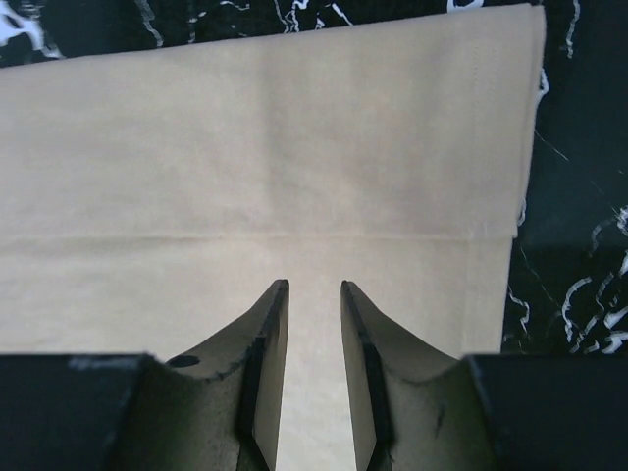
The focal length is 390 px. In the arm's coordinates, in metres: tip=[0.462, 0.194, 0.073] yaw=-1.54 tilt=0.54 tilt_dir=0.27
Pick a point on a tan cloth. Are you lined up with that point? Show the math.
Tan cloth: pixel (178, 179)
Going straight down, the gripper lands at: (332, 232)
Offset right in the image ≈ -0.086 m
Offset up in the image ≈ 0.028 m
Image right, in the arm's axes = (cos(yaw), sin(yaw)) = (cos(-1.54), sin(-1.54)) = (0.031, -1.000)
Image up, in the arm's axes = (-sin(yaw), cos(yaw)) = (1.000, 0.031)
Move = offset right × image right + offset up × image up = -0.086 × (0.031, -1.000) + 0.028 × (1.000, 0.031) = (0.025, 0.087) m
Target = tip + move = (0.462, 0.194) + (0.025, 0.087) = (0.487, 0.281) m
Length of the move = √(0.025² + 0.087²) = 0.091 m
Lined up (within 0.02 m)? 0.091 ≥ 0.02, so no
